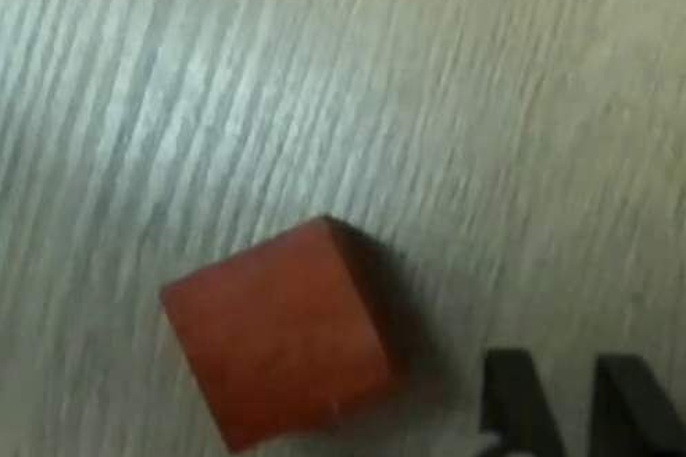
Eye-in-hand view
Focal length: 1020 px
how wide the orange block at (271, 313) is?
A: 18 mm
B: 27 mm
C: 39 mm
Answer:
C: 39 mm
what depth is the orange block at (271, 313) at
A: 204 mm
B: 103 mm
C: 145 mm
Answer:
A: 204 mm
